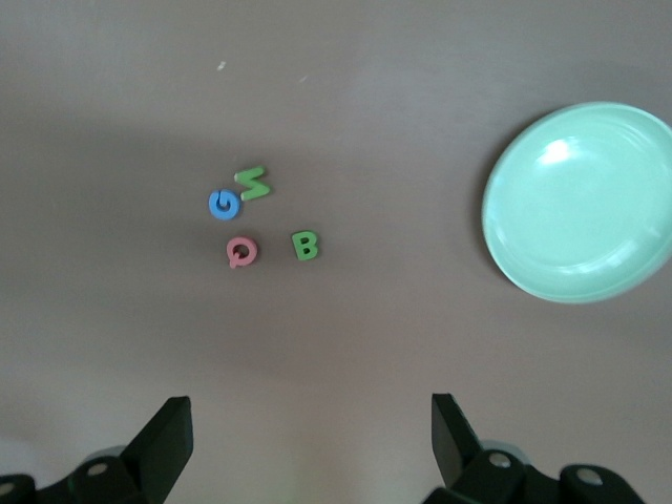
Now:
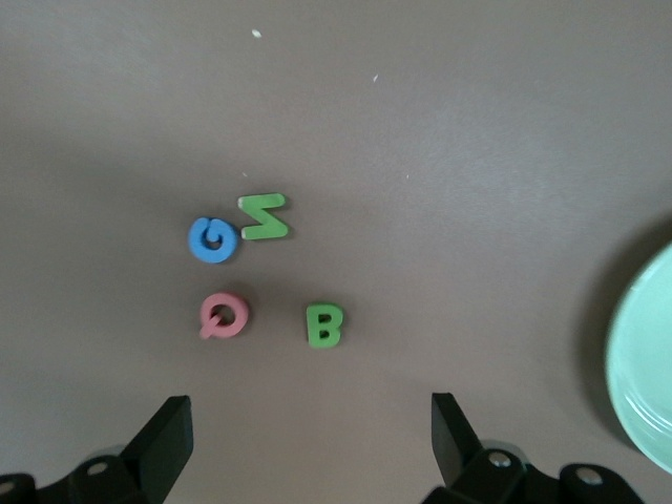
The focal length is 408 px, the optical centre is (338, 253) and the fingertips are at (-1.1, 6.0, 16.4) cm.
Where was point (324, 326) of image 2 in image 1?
[305, 245]
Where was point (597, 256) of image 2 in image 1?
[473, 164]
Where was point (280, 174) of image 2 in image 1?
[258, 153]
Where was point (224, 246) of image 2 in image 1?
[231, 207]
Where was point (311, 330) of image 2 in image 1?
[297, 249]
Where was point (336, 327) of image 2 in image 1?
[313, 244]
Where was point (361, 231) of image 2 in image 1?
[317, 180]
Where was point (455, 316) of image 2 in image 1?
[389, 223]
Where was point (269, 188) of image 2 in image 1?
[252, 163]
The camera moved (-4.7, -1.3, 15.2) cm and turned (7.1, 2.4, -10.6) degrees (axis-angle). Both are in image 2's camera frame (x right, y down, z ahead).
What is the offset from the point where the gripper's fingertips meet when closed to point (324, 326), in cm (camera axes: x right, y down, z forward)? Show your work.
Match in image 1: (305, 245)
Lens distortion: small
Corrected for the turn = (305, 245) rotated by (-7.1, -2.4, 10.6) degrees = (285, 288)
Disparity in x = 285 − 324 = -39 px
Pixels from centre = 285 − 338 = -53 px
Depth = (focal length × move right − pixels from centre × move ahead) / disparity = (408 × (-4.7) − (-53) × 15.2) / (-39) = (-1917.6 − (-805.6)) / (-39) = -1112 / (-39) = 28.5 cm
Right of the camera = (x − centre x) × depth / focal length = (324 − 338) × 28.5 / 408 = -1.0 cm
Down from the camera = (y − centre y) × depth / focal length = (326 − 253) × 28.5 / 408 = 5.1 cm
From the fingertips = (right, down, depth) − fingertips = (-1.0, 5.1, 28.5) − (-1.1, 6.0, 16.4) = (0.1, -0.9, 12.1) cm
Would the fingertips close on that exact spot? no
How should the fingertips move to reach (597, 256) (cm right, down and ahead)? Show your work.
Match in image 1: (473, 164)
Lens distortion: small
Corrected for the turn = (473, 164) rotated by (-7.1, -2.4, 10.6) degrees = (461, 240)
Disparity in x = 461 − 597 = -136 px
Pixels from centre = 461 − 338 = 123 px
Depth = (focal length × move right − pixels from centre × move ahead) / disparity = (408 × (-4.7) − 123 × 15.2) / (-136) = (-1917.6 − 1869.6) / (-136) = -3787.2 / (-136) = 27.8 cm
Right of the camera ≈ 17.9 cm
Down from the camera ≈ 0.2 cm
From the fingertips = (right, down, depth) − fingertips = (17.9, 0.2, 27.8) − (-1.1, 6.0, 16.4) = (19.0, -5.8, 11.4) cm
Would the fingertips close on that exact spot? no
